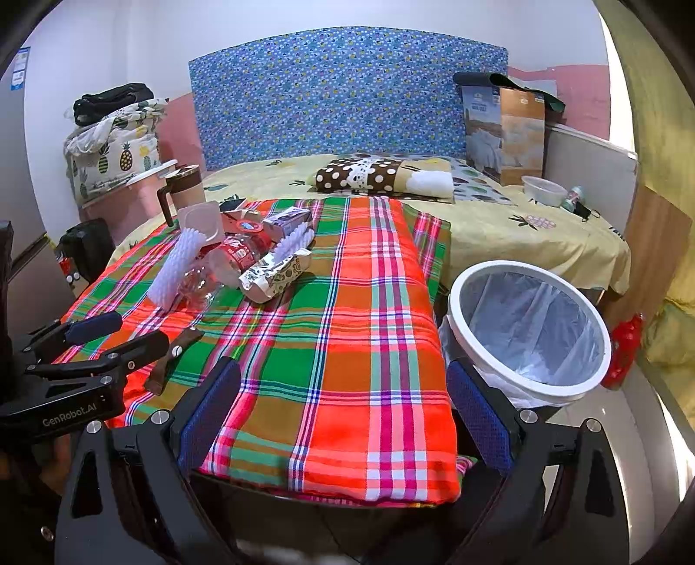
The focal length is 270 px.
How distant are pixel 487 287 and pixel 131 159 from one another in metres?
1.376

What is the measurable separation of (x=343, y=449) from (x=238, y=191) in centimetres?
108.0

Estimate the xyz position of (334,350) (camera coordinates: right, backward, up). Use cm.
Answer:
(-0.6, -24.8, -5.6)

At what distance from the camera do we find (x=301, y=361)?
0.237 metres

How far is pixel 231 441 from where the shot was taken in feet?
0.527

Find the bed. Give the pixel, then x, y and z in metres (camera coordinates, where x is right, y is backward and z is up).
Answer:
(500, 226), at (0.455, -0.650, 0.180)

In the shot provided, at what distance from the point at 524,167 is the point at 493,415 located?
141.7cm

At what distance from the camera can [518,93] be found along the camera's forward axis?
29.39 inches

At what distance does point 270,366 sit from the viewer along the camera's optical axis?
0.231 metres

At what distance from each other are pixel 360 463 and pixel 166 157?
1.951 meters

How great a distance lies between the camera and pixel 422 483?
140 mm

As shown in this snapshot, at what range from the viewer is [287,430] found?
179 millimetres

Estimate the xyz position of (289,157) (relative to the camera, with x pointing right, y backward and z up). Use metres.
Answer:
(-0.296, -1.418, 0.774)

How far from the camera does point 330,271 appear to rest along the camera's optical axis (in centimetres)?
35.4

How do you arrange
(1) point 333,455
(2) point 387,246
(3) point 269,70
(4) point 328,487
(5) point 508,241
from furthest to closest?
(3) point 269,70 > (5) point 508,241 > (2) point 387,246 > (1) point 333,455 > (4) point 328,487

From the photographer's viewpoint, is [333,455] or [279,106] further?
[279,106]

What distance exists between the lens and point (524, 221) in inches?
26.82

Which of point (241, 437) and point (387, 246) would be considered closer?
point (241, 437)
